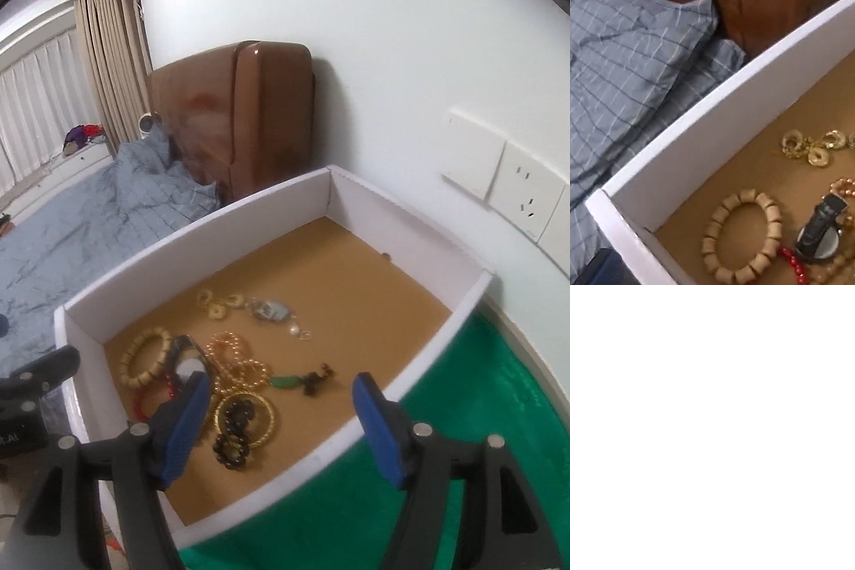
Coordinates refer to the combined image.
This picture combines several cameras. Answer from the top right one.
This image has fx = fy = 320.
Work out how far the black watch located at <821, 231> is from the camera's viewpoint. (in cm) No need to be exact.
24 cm
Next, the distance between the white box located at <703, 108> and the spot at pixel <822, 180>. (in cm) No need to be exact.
15 cm
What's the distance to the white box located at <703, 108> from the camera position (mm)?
277 mm
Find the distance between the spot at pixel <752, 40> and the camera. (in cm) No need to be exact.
63 cm
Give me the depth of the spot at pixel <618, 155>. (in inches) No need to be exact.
28 in
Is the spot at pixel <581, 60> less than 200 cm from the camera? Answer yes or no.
yes
